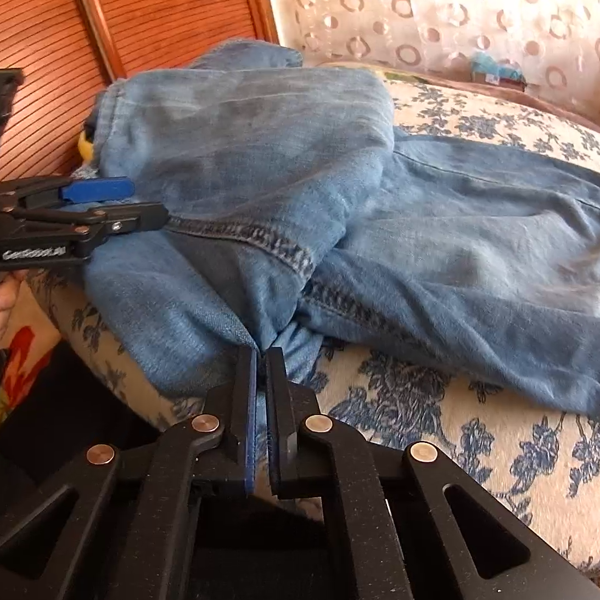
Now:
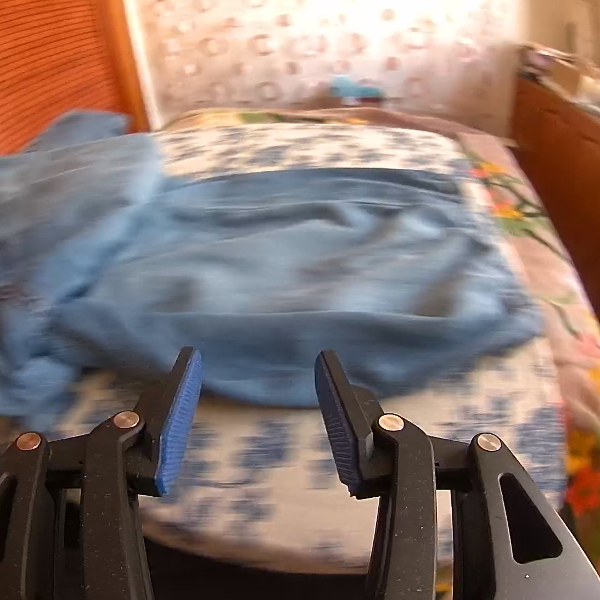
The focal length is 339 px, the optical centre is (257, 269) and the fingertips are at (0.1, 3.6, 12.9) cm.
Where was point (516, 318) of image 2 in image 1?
out of view
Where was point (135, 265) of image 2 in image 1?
[398, 223]
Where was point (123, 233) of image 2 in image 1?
[379, 178]
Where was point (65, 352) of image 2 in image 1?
[321, 320]
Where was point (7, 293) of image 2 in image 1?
[246, 233]
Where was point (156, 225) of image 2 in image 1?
[394, 177]
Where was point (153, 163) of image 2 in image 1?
[388, 104]
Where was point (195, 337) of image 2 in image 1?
[483, 322]
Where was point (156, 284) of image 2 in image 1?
[431, 249]
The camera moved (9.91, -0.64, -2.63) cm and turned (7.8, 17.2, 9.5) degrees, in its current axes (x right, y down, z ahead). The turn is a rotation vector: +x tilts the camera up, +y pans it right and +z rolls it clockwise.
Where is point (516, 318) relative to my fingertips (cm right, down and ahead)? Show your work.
Match in image 1: out of view, so can't triangulate
Depth ≈ 15.7 cm
Right of the camera ≈ 15.5 cm
Down from the camera ≈ 2.9 cm
Offset = (right, down, depth) - fingertips = (15.5, 2.9, 15.7) - (0.1, 3.6, 12.9) = (15.4, -0.7, 2.8) cm
If I closed now, would that point be between the fingertips? no
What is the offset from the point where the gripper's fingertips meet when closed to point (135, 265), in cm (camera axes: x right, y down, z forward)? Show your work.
Match in image 1: (398, 223)
Lens distortion: too large to triangulate
Depth ≈ 21.4 cm
Right of the camera ≈ -8.0 cm
Down from the camera ≈ -0.2 cm
Offset = (right, down, depth) - fingertips = (-8.0, -0.2, 21.4) - (0.1, 3.6, 12.9) = (-8.1, -3.8, 8.5) cm
If I closed now, would that point be between the fingertips? no
